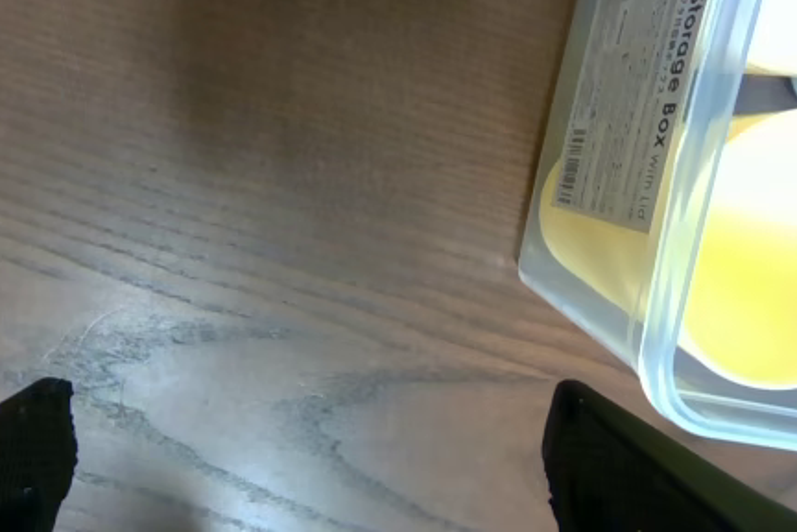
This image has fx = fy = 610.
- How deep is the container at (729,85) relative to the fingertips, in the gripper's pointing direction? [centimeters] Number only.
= 6.8
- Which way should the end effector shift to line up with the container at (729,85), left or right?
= right
